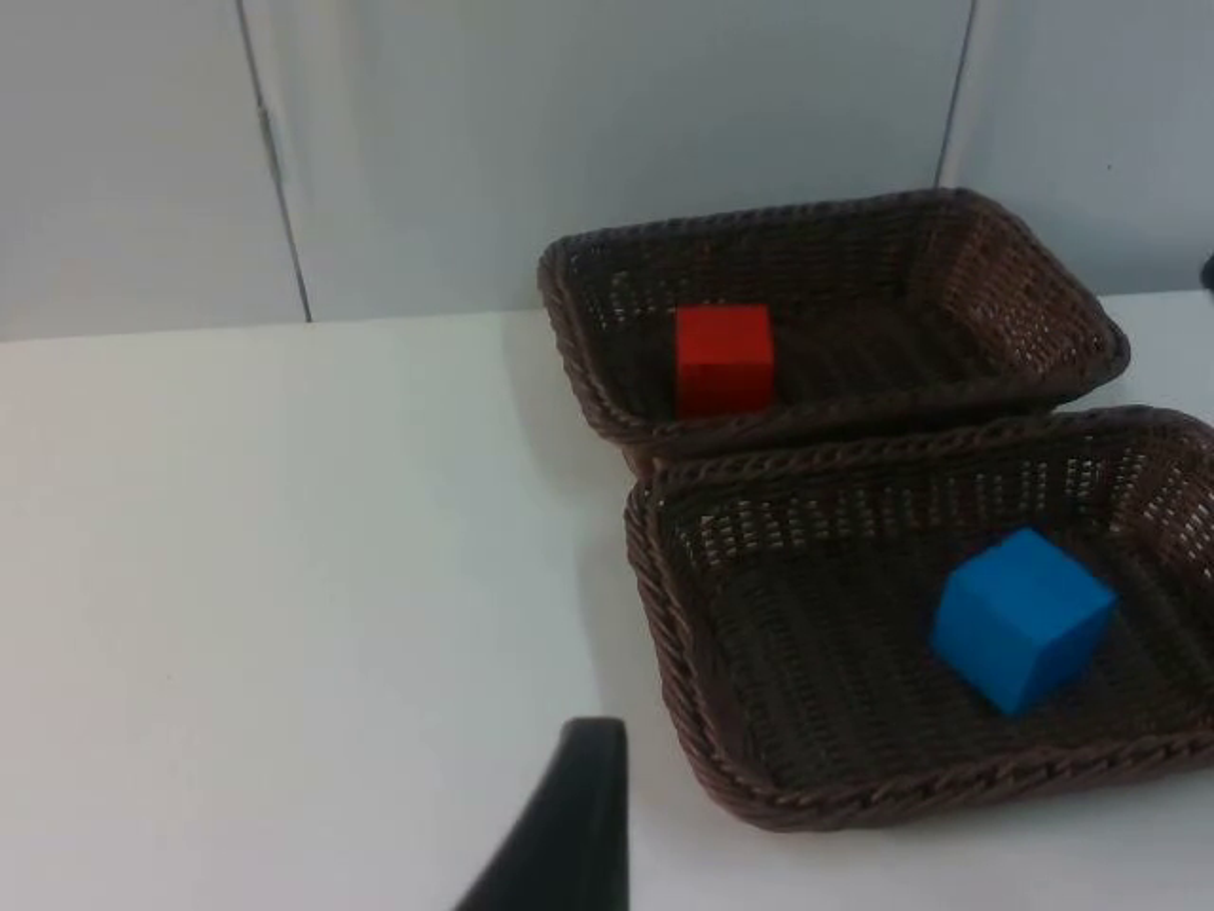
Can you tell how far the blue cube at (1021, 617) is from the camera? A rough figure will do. That's 48 centimetres.
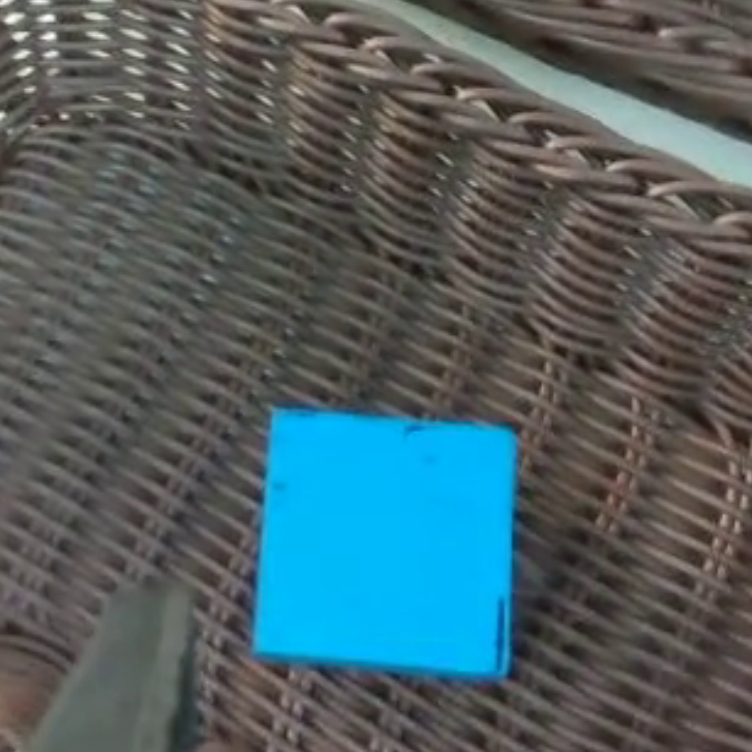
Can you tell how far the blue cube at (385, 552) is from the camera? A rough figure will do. That's 30 centimetres.
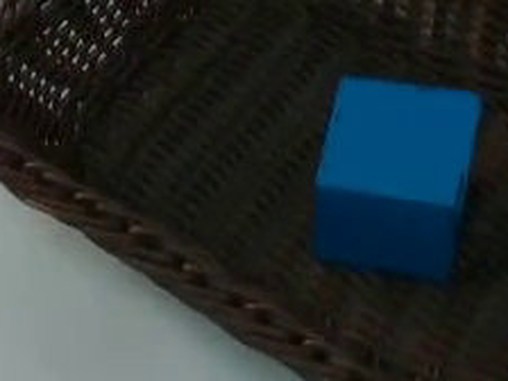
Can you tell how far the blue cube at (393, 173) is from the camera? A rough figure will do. That's 47 centimetres.
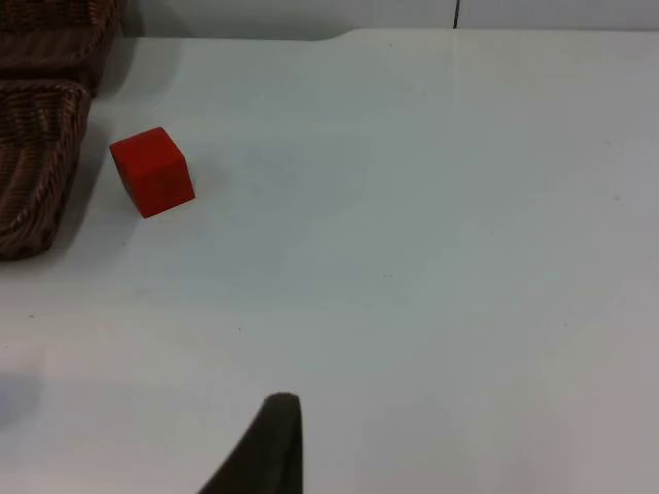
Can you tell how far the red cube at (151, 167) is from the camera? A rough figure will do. That's 51 centimetres.
